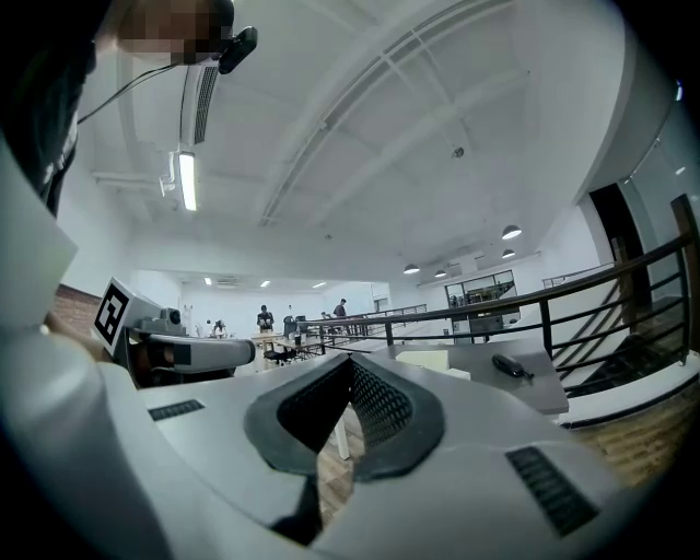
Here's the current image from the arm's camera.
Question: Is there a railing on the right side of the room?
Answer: Yes, a dark one.

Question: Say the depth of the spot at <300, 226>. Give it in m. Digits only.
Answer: 4.46

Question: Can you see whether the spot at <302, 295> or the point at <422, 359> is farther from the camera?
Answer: spot at <302, 295>

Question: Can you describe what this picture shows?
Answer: A wide-angle view over a gripper's dark textured fingers shows a large white room with a metal railing, tables, hanging lamps and a few people in the background.

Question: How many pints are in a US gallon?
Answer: 8 pints

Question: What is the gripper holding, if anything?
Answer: Nothing

